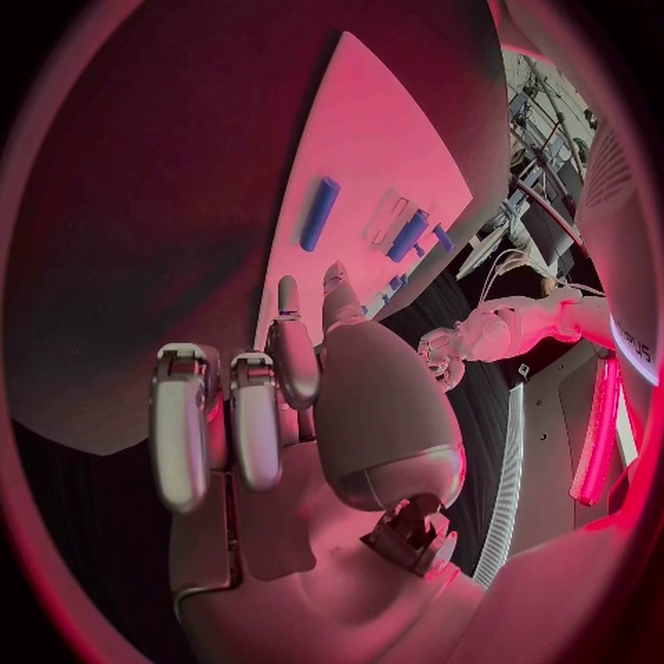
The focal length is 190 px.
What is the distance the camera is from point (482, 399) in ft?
4.892

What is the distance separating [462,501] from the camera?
3.635 feet

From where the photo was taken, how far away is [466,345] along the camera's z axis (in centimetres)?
32.8

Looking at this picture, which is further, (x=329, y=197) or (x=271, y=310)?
(x=271, y=310)

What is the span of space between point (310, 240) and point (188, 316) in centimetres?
12.3

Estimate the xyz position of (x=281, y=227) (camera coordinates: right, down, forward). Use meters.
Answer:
(-0.035, -0.064, 0.134)

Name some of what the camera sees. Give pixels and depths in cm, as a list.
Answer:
- bar (320, 213): 12.6 cm

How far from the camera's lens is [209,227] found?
0.102 m

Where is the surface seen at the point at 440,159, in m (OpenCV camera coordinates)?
(0.133, -0.160, 0.158)

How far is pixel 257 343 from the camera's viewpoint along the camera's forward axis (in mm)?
253

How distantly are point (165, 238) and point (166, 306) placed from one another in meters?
0.055

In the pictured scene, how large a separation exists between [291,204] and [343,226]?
6.8 centimetres

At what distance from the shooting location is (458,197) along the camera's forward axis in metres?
0.248

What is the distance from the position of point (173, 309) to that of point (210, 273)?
0.144 ft

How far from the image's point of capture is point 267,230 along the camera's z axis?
0.133 meters

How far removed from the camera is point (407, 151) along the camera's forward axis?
5.20 inches

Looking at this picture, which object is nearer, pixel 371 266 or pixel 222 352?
pixel 222 352

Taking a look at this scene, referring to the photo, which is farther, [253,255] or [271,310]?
[271,310]
